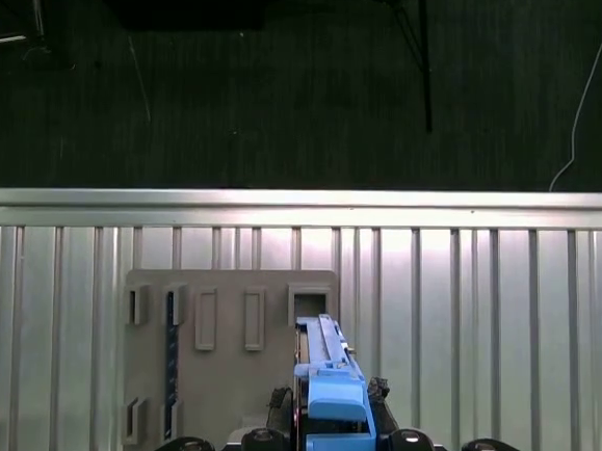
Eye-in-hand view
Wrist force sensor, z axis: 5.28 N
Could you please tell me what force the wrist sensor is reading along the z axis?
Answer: 5.28 N
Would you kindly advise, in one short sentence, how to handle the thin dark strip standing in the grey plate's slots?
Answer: Hold it gently by its edges and draw it straight out of the slots without bending it.
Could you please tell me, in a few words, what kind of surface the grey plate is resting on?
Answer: A ribbed, silvery metal surface.
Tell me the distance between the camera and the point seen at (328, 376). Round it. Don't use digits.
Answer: fifteen centimetres
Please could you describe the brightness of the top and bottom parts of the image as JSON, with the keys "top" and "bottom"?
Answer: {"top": "dark", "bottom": "bright"}
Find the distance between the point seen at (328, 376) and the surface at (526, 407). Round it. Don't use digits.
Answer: thirty-six centimetres
